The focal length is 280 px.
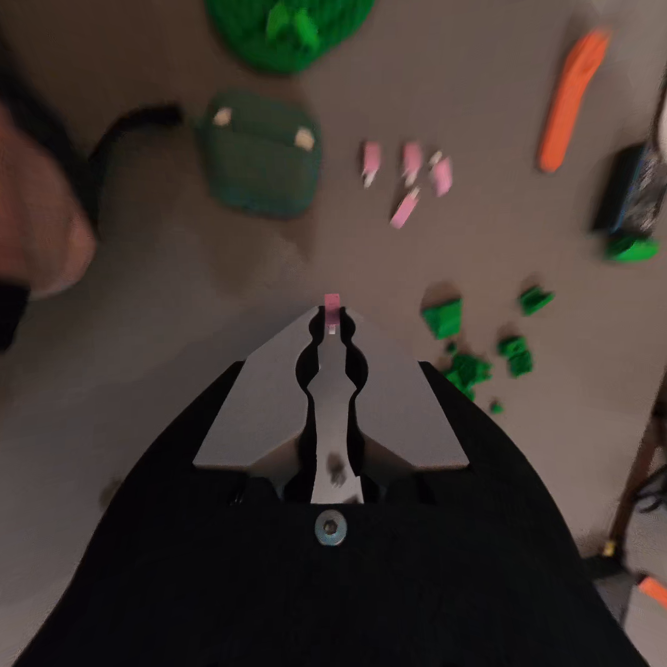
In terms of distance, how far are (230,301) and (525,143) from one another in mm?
217

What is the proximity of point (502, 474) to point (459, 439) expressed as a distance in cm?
1.1

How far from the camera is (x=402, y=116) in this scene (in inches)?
6.62

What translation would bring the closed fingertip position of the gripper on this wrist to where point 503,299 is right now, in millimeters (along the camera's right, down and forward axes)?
(125, -11, 51)

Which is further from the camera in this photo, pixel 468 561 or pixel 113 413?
pixel 113 413

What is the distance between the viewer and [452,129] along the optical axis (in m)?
0.175

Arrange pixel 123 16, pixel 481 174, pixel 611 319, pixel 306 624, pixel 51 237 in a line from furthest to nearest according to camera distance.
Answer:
1. pixel 611 319
2. pixel 481 174
3. pixel 123 16
4. pixel 51 237
5. pixel 306 624

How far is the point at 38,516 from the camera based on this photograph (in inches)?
6.85

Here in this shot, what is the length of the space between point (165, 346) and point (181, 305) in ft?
0.088

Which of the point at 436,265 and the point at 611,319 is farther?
the point at 611,319

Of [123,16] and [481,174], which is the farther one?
[481,174]

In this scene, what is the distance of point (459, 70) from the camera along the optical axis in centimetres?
16.9

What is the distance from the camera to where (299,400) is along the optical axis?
0.081 meters

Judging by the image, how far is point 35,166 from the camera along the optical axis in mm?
95

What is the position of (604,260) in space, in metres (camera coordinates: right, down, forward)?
(0.206, -0.055, 0.213)

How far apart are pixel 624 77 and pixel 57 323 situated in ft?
1.270

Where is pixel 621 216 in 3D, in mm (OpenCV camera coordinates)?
(196, -80, 191)

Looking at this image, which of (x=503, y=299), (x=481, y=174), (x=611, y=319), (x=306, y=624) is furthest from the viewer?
(x=611, y=319)

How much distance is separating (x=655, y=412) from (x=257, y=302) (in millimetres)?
368

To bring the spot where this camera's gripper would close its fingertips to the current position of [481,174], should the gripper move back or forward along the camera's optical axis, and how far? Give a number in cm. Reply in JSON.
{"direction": "forward", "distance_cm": 3.0}

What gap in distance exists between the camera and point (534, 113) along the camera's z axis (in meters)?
0.181

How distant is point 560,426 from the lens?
0.778ft

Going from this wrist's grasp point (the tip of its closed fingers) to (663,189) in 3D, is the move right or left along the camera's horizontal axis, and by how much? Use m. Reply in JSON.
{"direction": "right", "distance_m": 0.232}

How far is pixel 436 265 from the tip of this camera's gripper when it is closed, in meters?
0.086

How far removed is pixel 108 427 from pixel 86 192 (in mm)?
133

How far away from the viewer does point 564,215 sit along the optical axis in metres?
0.200

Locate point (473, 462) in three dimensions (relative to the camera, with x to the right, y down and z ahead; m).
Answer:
(0.032, 0.030, 0.065)
